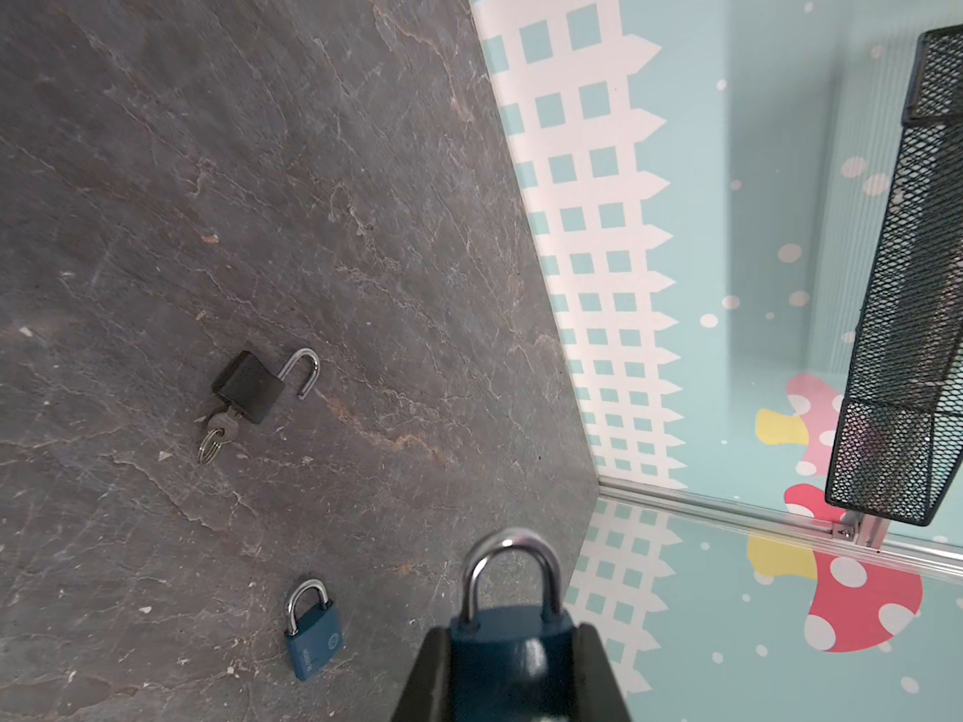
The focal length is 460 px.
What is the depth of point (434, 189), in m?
0.409
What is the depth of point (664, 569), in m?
0.822
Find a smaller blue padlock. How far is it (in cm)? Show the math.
Location: (312, 635)
Edges: (302, 582), (321, 669)
Apparent size = √((321 − 302)² + (669 − 582)²) = 89 px
Actual size ≈ 6.0 cm
Depth = focal length × actual size ÷ apparent size = 460 × 6.0 ÷ 89 = 31.0 cm
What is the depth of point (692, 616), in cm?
75.7
